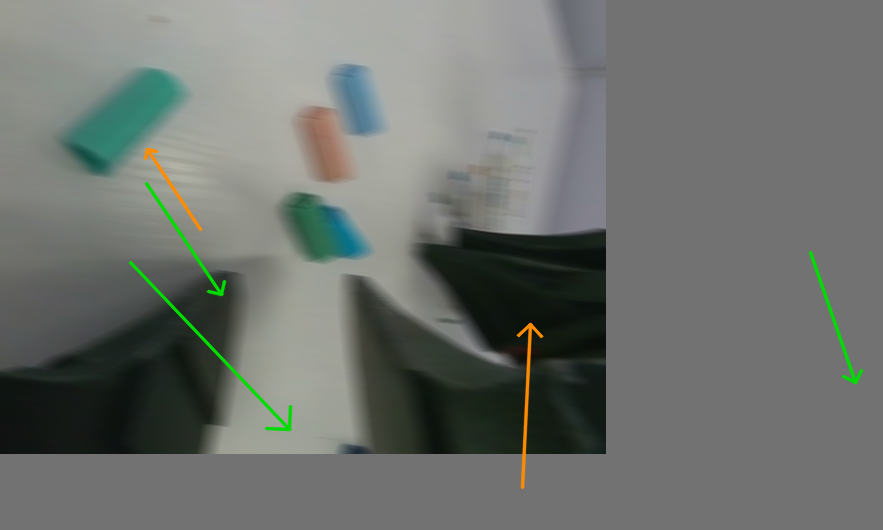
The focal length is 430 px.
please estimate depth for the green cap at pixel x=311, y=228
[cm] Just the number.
17
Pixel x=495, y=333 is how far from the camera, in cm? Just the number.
27
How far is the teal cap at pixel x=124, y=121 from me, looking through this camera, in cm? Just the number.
11
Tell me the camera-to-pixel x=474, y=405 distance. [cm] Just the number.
4
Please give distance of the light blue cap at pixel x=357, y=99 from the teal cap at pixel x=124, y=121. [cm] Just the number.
11
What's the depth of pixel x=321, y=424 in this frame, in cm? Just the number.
23
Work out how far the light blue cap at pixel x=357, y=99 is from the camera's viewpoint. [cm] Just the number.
19
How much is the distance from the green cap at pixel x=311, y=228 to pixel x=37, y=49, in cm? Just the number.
11
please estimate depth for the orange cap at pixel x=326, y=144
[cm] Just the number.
17
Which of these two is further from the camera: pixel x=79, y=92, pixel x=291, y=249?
pixel x=291, y=249
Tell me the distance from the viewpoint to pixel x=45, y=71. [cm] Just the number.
10
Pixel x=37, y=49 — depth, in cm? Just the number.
10
